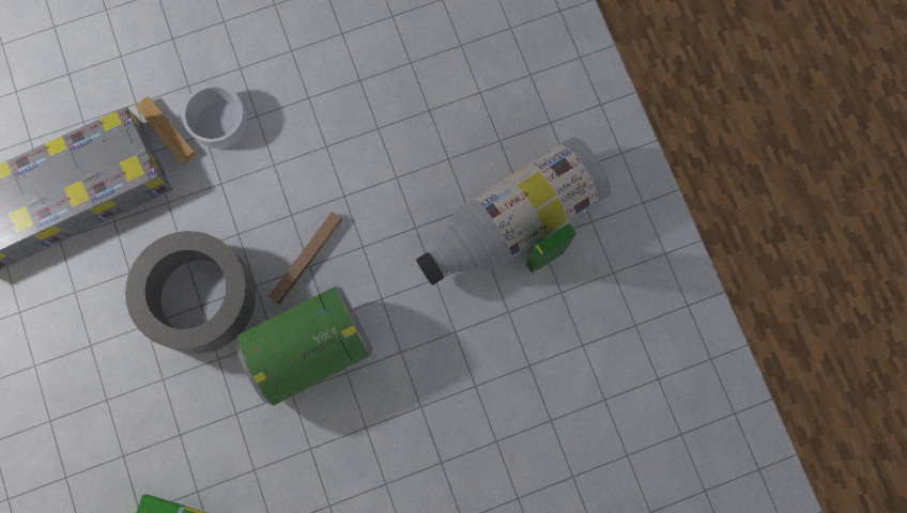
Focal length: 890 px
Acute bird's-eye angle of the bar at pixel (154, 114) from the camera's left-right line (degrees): 50
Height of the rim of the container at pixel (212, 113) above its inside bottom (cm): 3.0
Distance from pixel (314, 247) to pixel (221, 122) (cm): 16.8
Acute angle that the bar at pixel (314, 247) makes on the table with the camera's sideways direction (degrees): 55
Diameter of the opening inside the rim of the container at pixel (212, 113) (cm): 5.4
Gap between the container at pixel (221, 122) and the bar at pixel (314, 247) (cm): 12.3
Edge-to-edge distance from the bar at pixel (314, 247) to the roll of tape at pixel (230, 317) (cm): 1.4
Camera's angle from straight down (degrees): 12
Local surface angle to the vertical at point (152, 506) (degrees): 89
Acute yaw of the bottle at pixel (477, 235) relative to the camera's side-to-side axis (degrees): 33
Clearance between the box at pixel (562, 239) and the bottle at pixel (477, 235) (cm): 0.8
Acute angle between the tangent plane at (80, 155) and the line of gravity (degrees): 90
